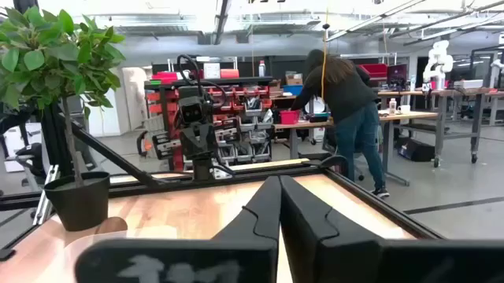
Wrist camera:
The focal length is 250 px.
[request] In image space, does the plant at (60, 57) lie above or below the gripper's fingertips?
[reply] In the image, the plant at (60, 57) is above the gripper's fingertips.
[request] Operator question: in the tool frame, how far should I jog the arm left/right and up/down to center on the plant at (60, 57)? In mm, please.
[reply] Move 309 mm left and 42 mm up.
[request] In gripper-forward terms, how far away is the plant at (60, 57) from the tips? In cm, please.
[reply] Around 31.1 cm forward.
